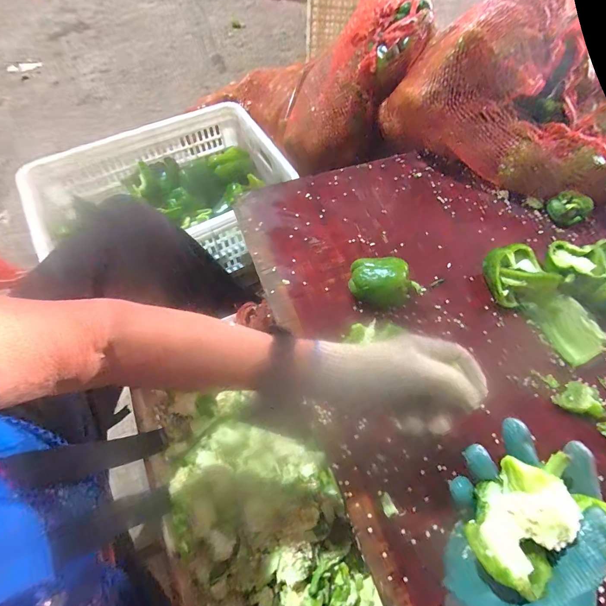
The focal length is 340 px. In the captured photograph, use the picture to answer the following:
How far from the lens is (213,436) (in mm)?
506

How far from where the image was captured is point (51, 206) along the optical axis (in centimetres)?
78.5

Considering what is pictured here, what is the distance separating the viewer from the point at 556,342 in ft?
1.512

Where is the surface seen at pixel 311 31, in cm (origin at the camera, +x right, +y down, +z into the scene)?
(3.2, -102.0, 125.5)

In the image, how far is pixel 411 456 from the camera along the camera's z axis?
0.404 m

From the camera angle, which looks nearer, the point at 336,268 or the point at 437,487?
the point at 437,487

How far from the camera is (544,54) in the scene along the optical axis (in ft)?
1.806

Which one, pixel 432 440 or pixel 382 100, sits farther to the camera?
pixel 382 100

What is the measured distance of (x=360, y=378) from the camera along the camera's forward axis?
0.973ft

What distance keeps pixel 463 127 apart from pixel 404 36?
22.6 cm

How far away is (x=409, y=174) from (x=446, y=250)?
0.180 metres

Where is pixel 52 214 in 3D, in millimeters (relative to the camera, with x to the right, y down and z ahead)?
(-590, -209, 796)

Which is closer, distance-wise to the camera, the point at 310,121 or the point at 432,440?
the point at 432,440

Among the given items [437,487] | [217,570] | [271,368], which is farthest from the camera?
[217,570]

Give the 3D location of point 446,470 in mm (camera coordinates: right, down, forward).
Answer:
(167, 193, 389)

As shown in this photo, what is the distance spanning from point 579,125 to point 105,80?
63.01 inches

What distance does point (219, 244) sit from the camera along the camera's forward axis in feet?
2.441

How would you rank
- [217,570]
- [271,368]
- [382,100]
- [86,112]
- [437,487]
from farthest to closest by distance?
[86,112], [382,100], [217,570], [437,487], [271,368]

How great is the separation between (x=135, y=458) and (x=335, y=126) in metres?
0.712

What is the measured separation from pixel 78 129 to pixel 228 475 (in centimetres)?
138.3

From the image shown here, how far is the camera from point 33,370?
230 millimetres

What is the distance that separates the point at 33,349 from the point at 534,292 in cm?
57.8

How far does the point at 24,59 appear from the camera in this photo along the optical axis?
1.330m
